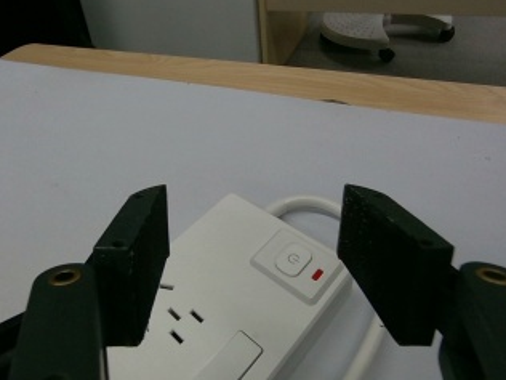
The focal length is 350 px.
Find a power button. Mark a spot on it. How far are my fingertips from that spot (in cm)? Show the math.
Where the fingertips would meet: pixel (251, 207), depth ≈ 11.2 cm
Power button: pixel (293, 258), depth ≈ 17.3 cm
Forward = object depth − fingertip depth = 17.3 − 11.2 = 6.1 cm
Right of the fingertips ≈ 2.6 cm
Down from the fingertips ≈ 2.9 cm
Total distance = √(forward² + right² + down²) = √(6.1² + 2.6² + 2.9²) = 7.2 cm
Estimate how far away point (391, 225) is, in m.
0.082
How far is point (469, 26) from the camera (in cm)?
164.0
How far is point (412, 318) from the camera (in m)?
0.076
